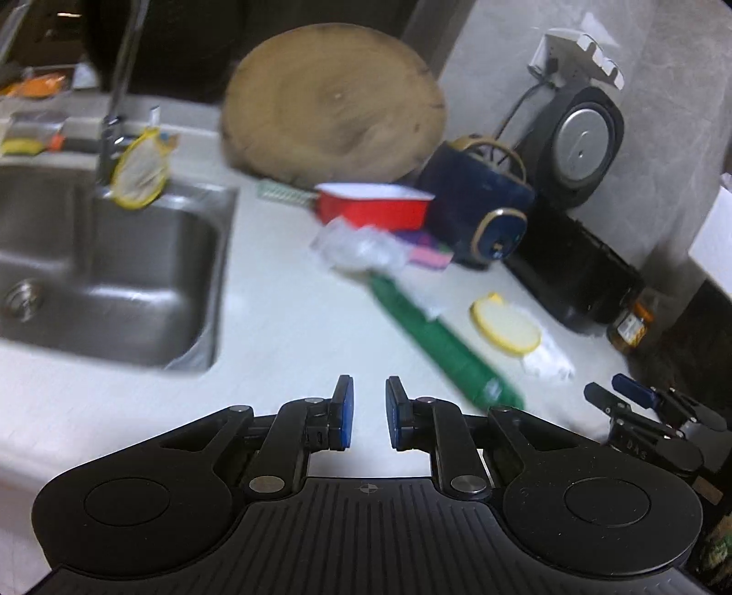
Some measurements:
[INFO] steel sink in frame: true
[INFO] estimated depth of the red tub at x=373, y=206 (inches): 18.5
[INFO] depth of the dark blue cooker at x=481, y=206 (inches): 20.3
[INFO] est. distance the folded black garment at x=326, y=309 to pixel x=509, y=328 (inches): no folded black garment in this image
